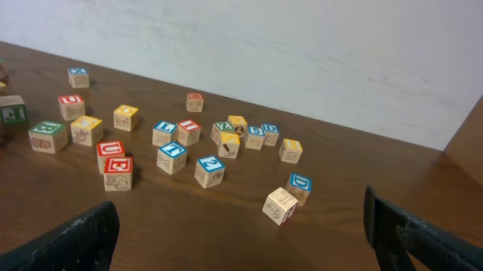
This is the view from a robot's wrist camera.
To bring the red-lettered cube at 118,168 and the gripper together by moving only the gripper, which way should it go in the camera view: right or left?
left

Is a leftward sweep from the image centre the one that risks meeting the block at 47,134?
yes

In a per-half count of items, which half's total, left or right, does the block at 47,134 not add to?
right

